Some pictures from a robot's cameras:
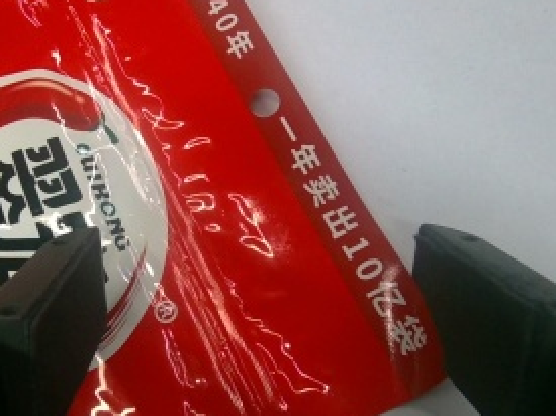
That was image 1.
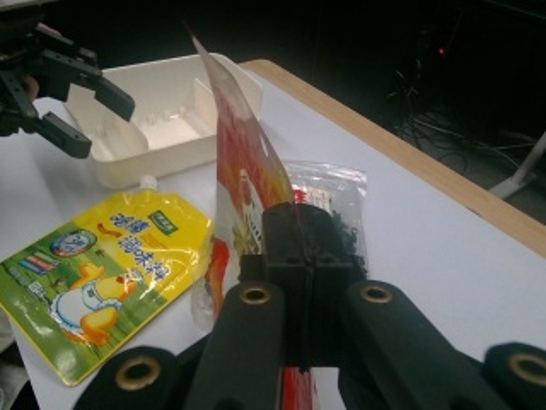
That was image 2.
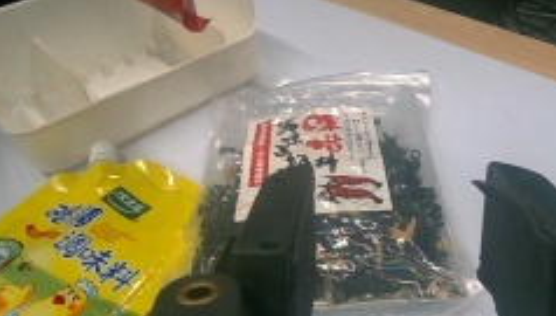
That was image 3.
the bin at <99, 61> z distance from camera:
54.2 cm
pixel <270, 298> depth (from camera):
7.2 cm
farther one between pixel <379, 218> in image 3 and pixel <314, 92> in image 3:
pixel <314, 92> in image 3
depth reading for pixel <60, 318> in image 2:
30.2 cm
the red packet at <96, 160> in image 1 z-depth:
11.6 cm
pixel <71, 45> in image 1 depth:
12.6 cm
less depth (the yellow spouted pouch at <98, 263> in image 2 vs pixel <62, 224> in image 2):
the yellow spouted pouch at <98, 263> in image 2
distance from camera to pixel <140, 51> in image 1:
12.8 cm
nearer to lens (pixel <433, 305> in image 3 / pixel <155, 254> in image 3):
pixel <433, 305> in image 3
